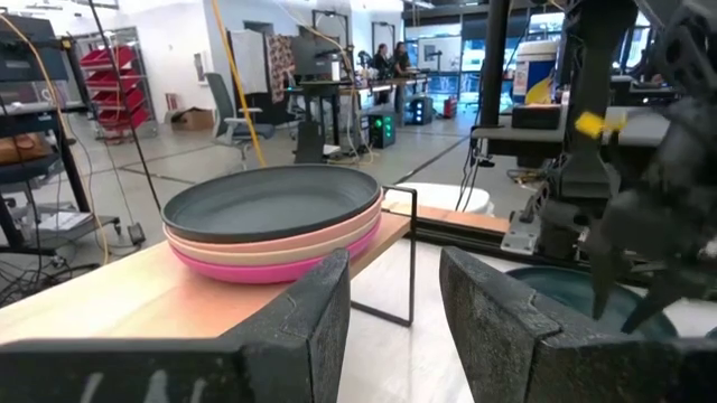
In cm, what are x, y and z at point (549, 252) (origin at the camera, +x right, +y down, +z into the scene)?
(29.3, 7.3, 56.3)

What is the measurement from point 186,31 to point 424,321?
632.3 cm

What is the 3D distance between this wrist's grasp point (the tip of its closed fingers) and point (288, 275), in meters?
0.18

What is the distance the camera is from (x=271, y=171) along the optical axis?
406 mm

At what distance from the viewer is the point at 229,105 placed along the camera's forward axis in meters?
3.57

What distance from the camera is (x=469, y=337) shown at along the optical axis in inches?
3.24

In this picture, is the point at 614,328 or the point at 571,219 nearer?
the point at 614,328

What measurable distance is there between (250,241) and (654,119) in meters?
1.08

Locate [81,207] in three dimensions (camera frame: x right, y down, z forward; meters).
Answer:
(-2.005, 0.016, 2.567)

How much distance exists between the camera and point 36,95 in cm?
217.2

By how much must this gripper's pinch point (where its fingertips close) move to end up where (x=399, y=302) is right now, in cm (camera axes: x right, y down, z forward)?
(4.2, 11.6, 39.5)

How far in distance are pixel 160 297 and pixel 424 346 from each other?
0.29 meters

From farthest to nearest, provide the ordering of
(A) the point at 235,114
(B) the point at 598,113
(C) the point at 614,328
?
1. (A) the point at 235,114
2. (B) the point at 598,113
3. (C) the point at 614,328

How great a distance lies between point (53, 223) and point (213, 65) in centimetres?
388.3

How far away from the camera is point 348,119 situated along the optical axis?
425.3 centimetres

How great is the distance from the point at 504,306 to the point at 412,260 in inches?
14.63

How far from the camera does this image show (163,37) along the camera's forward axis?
18.086ft

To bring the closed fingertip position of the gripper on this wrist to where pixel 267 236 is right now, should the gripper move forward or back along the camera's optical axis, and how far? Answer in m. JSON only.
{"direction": "forward", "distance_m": 0.143}

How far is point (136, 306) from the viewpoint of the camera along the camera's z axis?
10.67 inches

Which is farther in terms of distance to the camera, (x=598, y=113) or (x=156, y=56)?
(x=156, y=56)

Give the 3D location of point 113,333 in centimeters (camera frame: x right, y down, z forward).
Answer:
(-16.8, 8.7, 24.3)

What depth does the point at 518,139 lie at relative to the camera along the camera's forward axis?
87.0 centimetres

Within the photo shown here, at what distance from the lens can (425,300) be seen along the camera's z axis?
1.662 feet

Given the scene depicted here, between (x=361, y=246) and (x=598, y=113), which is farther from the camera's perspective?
(x=598, y=113)

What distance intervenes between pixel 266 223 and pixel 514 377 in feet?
0.99

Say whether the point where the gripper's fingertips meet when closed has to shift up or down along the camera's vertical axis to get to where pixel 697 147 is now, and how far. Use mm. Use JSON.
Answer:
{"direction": "up", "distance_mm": 62}

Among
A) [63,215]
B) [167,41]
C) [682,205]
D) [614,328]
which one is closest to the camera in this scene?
[682,205]
